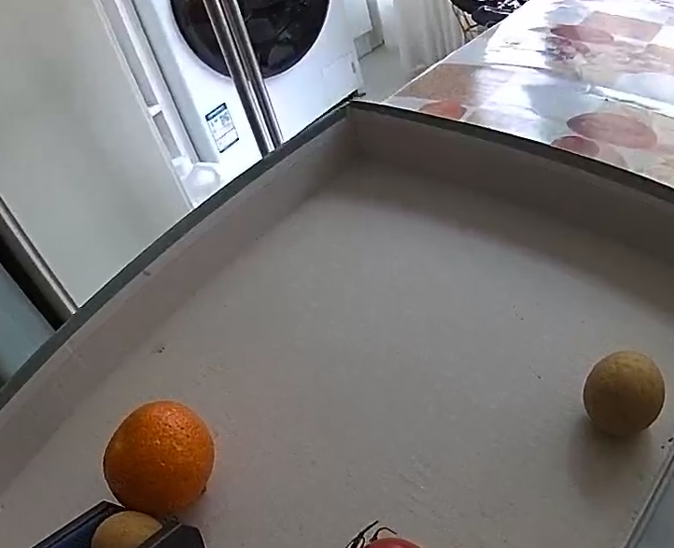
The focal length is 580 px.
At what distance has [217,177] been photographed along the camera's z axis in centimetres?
108.5

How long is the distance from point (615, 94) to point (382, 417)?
0.281 meters

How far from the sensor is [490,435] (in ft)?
0.572

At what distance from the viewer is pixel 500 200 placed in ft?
0.858

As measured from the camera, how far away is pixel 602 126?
308 millimetres

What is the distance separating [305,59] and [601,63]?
4.015ft

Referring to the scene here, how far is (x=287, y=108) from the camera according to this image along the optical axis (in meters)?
1.496

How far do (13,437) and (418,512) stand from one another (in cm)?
16.6

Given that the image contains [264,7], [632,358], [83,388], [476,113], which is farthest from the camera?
[264,7]

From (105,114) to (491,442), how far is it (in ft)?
2.484

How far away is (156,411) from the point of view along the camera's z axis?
16.8 cm

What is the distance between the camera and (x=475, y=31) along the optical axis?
152.8 cm

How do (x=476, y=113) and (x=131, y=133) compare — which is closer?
(x=476, y=113)

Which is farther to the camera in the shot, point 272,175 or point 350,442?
point 272,175

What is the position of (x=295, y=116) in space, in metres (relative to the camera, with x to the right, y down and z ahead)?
(-0.116, -0.435, 1.527)

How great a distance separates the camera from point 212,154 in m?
1.314

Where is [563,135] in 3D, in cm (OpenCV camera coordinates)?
(12.5, -8.5, 30.6)

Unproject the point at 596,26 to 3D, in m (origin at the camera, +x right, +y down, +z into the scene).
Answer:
(0.215, -0.232, 0.438)

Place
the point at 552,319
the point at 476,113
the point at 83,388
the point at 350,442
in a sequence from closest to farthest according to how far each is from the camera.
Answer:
1. the point at 350,442
2. the point at 552,319
3. the point at 83,388
4. the point at 476,113

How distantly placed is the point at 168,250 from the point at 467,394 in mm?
139

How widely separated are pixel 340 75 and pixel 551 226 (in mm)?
1502

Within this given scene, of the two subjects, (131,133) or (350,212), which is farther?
(131,133)

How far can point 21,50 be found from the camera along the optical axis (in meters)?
0.628
